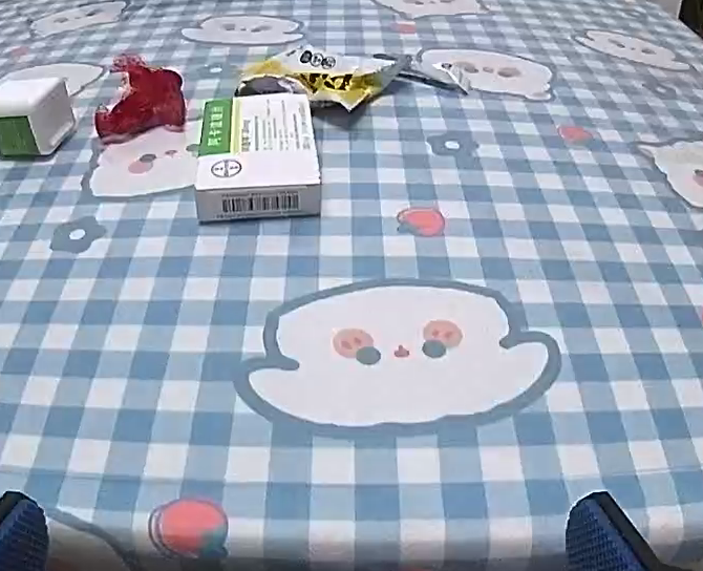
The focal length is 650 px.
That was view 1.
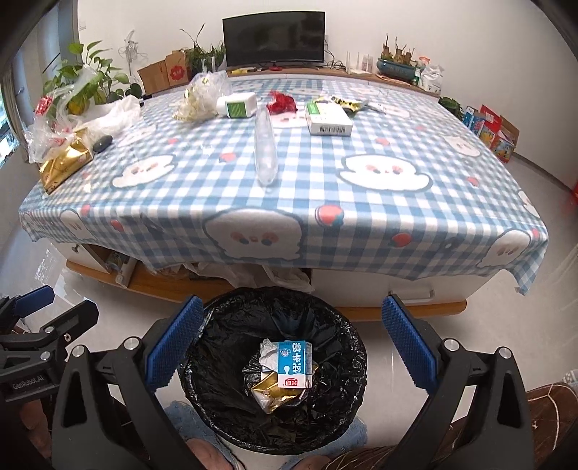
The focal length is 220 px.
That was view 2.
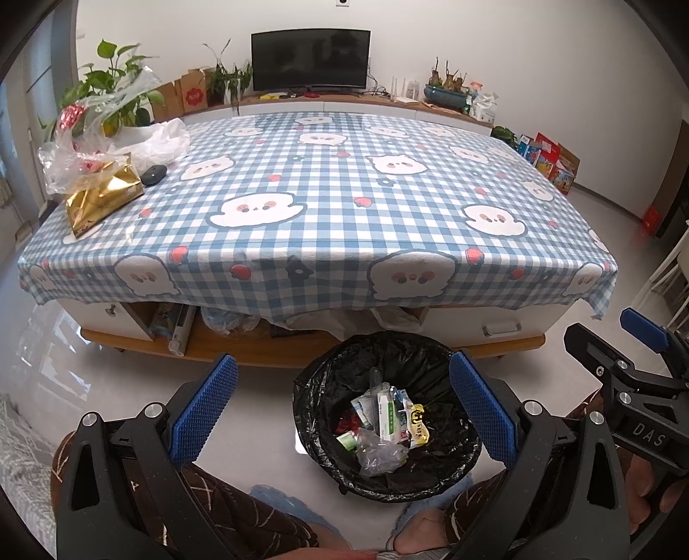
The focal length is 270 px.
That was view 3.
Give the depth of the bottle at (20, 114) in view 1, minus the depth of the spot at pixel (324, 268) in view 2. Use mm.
76
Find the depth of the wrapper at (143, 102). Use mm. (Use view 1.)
374
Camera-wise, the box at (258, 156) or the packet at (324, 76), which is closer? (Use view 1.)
box
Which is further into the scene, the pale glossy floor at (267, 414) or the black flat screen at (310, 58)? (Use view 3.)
black flat screen
